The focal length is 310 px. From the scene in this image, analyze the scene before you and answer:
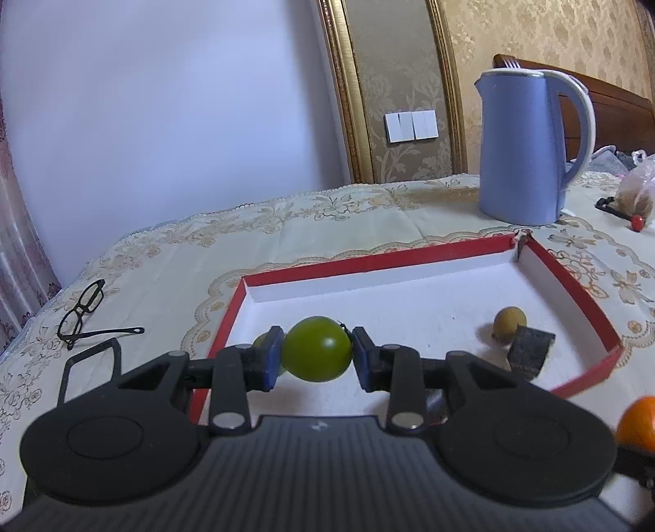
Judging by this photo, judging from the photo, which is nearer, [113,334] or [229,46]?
[113,334]

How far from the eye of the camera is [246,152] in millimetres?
887

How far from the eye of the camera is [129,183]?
0.847 metres

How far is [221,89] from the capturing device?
0.788m

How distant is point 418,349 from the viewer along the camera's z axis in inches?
9.01

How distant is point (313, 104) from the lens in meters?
0.858

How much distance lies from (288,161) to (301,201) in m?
0.358

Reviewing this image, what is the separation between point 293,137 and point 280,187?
0.540 feet

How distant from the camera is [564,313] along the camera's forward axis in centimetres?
20.7

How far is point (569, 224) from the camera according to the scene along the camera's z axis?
350 mm

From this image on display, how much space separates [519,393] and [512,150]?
0.406 m

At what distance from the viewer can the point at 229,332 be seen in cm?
25.9

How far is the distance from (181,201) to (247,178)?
0.763 ft

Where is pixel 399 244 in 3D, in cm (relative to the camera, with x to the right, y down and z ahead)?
(10.6, -1.8, 39.0)

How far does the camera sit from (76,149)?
0.747 m

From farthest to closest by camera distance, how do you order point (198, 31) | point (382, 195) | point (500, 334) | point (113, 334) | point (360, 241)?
point (198, 31) > point (382, 195) > point (360, 241) > point (113, 334) > point (500, 334)

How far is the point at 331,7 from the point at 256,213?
0.631 m

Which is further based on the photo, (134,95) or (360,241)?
(134,95)

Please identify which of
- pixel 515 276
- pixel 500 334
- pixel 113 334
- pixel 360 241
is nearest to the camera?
pixel 500 334

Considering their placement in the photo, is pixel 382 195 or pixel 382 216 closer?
pixel 382 216

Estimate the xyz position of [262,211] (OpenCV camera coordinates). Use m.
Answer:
(-0.116, -0.097, 0.617)

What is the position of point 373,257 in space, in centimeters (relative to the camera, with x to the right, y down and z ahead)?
(5.5, -0.2, 30.7)

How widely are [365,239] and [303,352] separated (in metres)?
0.310
